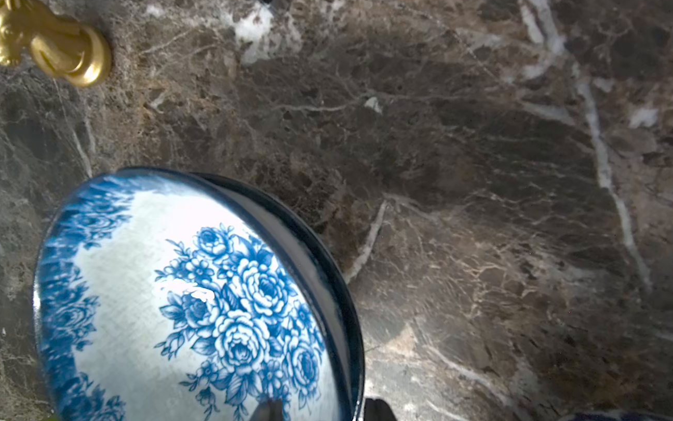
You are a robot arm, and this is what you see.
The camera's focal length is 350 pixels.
Tell me how far into the scene the surface at (169,401) sits, measured from the camera. (Unit: m) Roughly is fine. Format: JSON

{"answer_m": 0.14}

Camera distance of the top blue bowl @ (175,325)? (Unit: m) Roughly is fine. Format: JSON

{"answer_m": 0.15}

Depth to the surface at (336,234), please. (Unit: m) Roughly is fine. Format: JSON

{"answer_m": 0.16}

Checking: how far is the surface at (88,409) from my camera right now? (Unit: m) Roughly is fine. Format: JSON

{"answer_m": 0.13}

How far does the camera sit from the surface at (300,198)? (Unit: m) Roughly is fine. Format: JSON

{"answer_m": 0.17}

Length of the straight line joining the surface at (169,401) and the surface at (630,30)? (Unit: m) Roughly is fine. Format: JSON

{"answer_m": 0.22}

What's the z-distance of the surface at (630,30) from the camera? (Unit: m) Roughly is fine. Format: JSON

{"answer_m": 0.14}

